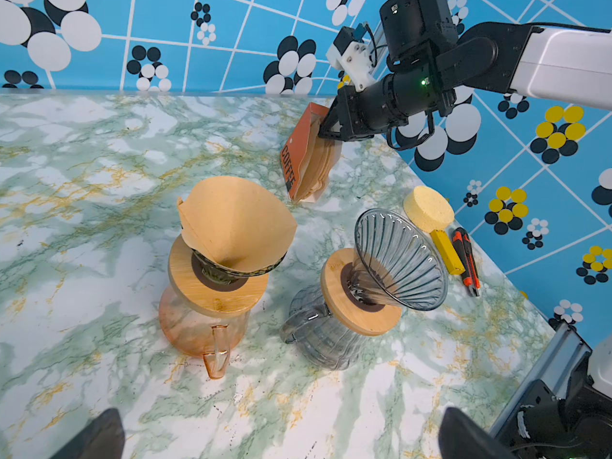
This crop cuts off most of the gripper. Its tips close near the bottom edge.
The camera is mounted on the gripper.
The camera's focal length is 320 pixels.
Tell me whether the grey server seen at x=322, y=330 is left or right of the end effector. right
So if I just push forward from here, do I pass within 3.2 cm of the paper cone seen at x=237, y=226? no
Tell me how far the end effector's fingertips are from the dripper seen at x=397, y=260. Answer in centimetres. 30.5 cm
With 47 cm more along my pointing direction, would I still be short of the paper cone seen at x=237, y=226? no
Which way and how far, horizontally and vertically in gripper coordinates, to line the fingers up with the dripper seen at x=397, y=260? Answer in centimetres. 13.7 cm right, 9.8 cm down
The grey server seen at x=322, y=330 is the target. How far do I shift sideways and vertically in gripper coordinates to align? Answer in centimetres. 5.3 cm right, 16.7 cm down
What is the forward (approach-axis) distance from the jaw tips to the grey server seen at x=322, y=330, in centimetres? 22.5 cm
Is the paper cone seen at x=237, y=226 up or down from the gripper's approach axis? down
